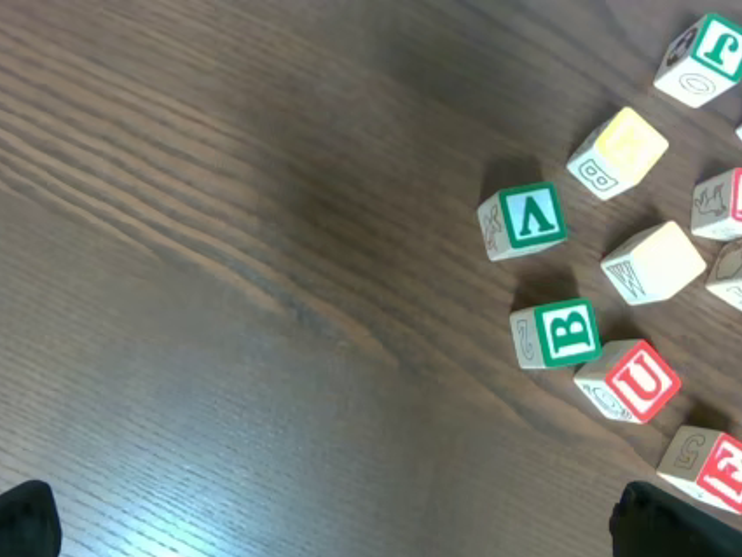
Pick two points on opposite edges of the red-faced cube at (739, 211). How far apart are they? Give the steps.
Physical size ≈ 3.5 cm
Edges: (739, 168), (739, 236)
Apparent size = 236 − 168 = 68 px
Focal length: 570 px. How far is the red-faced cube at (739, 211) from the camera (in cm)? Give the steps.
Depth = focal length × physical size ÷ apparent size = 570 × 3.5 ÷ 68 = 29.3 cm
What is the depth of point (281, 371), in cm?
29.0
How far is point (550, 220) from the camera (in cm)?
27.7
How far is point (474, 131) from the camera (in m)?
0.310
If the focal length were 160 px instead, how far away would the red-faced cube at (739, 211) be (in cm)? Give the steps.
Depth = focal length × physical size ÷ apparent size = 160 × 3.5 ÷ 68 = 8.2 cm
